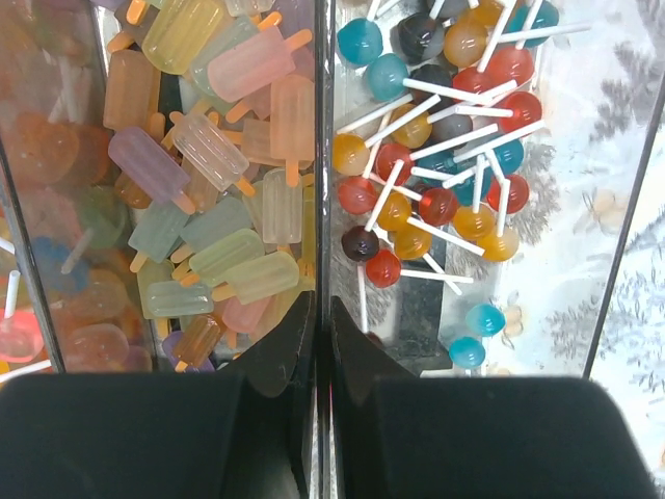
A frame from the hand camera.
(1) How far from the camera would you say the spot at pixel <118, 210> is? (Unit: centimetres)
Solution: 15.5 cm
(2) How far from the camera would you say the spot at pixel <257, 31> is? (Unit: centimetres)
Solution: 13.4 cm
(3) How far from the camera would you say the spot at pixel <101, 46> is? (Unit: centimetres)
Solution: 13.7 cm
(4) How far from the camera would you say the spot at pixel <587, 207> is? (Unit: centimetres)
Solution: 16.7 cm
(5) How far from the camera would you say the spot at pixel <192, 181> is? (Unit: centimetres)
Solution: 14.9 cm
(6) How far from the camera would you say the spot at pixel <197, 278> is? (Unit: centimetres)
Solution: 16.2 cm
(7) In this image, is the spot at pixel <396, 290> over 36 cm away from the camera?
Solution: no
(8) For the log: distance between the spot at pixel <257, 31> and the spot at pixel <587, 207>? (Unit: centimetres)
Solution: 14.6 cm
